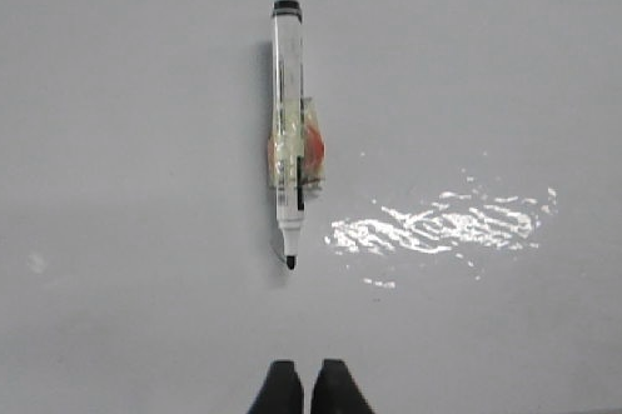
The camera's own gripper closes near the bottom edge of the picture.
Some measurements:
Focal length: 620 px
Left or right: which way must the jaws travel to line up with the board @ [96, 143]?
left
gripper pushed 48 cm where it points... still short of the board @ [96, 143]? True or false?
False.
